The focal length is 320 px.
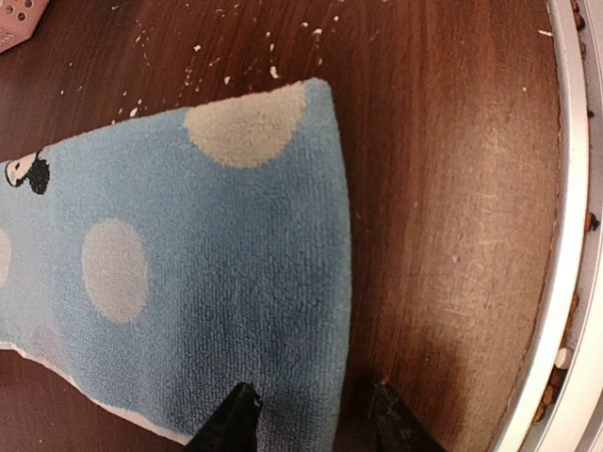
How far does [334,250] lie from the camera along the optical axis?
0.093 metres

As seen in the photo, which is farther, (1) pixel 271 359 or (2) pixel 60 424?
(2) pixel 60 424

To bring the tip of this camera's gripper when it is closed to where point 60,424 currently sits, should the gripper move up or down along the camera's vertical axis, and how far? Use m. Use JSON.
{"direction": "down", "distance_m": 0.084}

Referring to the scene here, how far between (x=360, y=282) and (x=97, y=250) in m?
0.113

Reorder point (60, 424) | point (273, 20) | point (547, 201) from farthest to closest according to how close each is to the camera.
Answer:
point (60, 424), point (273, 20), point (547, 201)

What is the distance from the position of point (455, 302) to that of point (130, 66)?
188 mm

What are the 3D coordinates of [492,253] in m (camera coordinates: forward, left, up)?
(0.093, -0.060, -0.006)

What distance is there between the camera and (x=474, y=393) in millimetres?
92

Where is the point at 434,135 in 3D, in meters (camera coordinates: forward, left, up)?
(0.098, -0.042, 0.034)

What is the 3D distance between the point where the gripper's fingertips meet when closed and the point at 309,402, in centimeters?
0.2

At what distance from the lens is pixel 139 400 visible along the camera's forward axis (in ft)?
0.367

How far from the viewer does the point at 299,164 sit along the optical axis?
93 mm

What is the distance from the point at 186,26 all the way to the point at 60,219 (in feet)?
0.378

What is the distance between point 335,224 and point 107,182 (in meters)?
0.100

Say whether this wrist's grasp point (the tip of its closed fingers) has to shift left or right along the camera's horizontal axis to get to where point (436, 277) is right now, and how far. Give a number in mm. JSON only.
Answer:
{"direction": "right", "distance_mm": 40}

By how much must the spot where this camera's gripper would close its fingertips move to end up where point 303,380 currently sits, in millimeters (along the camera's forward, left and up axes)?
(2, 3, 6)

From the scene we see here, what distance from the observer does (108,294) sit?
11.8 cm

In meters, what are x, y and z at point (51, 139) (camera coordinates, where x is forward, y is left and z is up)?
(0.154, 0.170, 0.063)

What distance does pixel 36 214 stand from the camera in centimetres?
12.8

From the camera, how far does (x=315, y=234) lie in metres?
0.093

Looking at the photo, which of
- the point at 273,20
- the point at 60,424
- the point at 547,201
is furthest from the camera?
the point at 60,424

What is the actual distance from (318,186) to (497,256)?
0.063 metres

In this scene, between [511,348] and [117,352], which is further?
[117,352]

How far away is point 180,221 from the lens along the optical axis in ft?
0.357

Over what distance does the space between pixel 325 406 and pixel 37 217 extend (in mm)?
170

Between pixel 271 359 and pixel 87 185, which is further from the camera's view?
pixel 87 185

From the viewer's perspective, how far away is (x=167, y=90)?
12.7 centimetres
